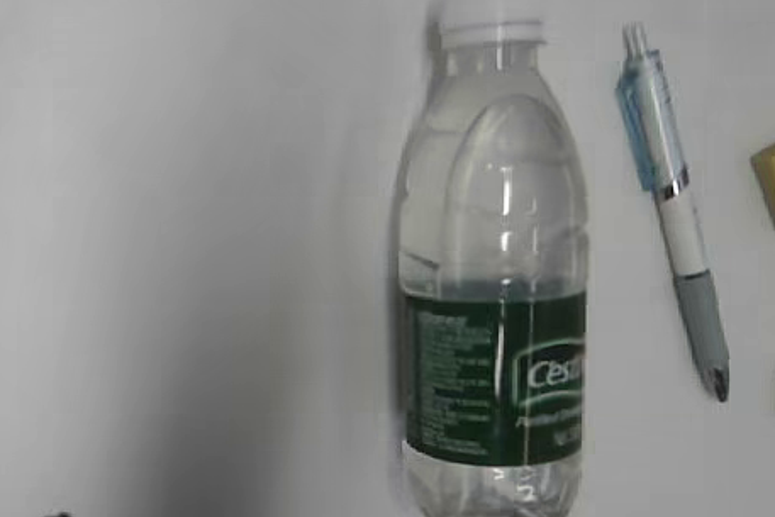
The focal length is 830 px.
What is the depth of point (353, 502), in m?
0.321
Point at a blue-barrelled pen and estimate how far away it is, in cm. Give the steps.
Position in the image: (674, 211)
Edge pixels: (626, 25), (720, 400)
Apparent size = sqrt((720 - 626)**2 + (400 - 25)**2) = 387 px
Real size ~ 14.5 cm
Depth = focal length * real size / apparent size = 830 * 14.5 / 387 = 31.1 cm
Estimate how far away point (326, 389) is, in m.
0.309
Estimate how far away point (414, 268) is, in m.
0.273
